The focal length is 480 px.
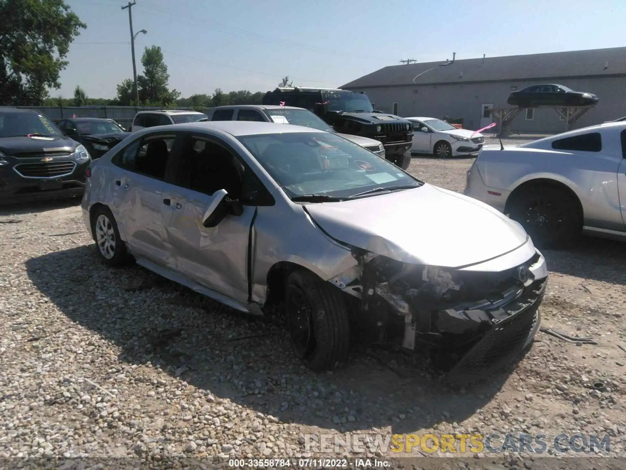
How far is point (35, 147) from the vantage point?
28.5 feet

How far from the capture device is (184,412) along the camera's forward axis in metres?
2.95

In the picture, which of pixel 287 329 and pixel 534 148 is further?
pixel 534 148

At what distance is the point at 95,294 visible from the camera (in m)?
4.72

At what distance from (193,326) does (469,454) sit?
95.0 inches

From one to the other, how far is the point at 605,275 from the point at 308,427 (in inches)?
160

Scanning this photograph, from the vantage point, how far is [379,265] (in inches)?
117

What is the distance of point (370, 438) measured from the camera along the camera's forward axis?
107 inches

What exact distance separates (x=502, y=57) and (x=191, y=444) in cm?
4466

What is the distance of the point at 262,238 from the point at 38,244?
452cm

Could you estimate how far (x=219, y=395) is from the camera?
3.12 m

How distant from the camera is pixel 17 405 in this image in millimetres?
3021

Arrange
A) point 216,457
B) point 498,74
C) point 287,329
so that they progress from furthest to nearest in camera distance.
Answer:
point 498,74, point 287,329, point 216,457

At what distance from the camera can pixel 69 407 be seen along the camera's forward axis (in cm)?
301

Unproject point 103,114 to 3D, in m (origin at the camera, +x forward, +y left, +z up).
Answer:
(32.19, 14.10, 8.09)

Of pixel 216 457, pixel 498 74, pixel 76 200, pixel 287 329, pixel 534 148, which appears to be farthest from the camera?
pixel 498 74

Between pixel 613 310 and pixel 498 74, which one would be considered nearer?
pixel 613 310

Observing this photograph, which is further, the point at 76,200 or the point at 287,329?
the point at 76,200

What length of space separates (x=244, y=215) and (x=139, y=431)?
63.4 inches

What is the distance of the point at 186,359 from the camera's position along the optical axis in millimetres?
3557

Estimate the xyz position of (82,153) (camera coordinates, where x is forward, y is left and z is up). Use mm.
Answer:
(9477, 4560, 1606)

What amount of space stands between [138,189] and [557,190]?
16.0 feet

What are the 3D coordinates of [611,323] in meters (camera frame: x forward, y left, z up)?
(4.09, -2.55, -0.76)
